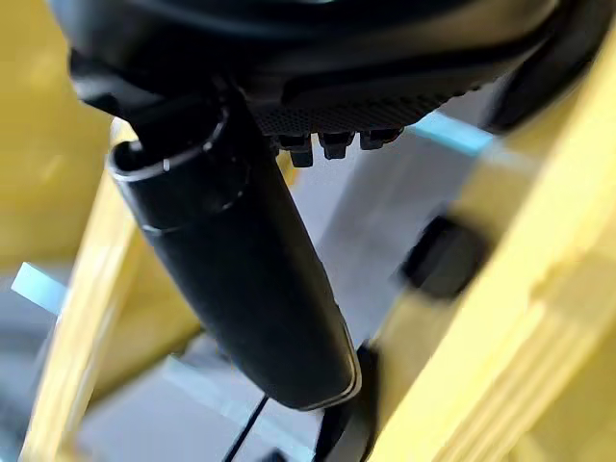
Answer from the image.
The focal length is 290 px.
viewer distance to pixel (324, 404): 91 millimetres
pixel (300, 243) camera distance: 68 millimetres
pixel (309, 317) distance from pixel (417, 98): 55 millimetres
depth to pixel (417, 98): 61 millimetres
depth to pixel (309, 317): 73 millimetres
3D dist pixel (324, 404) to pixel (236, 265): 59 millimetres
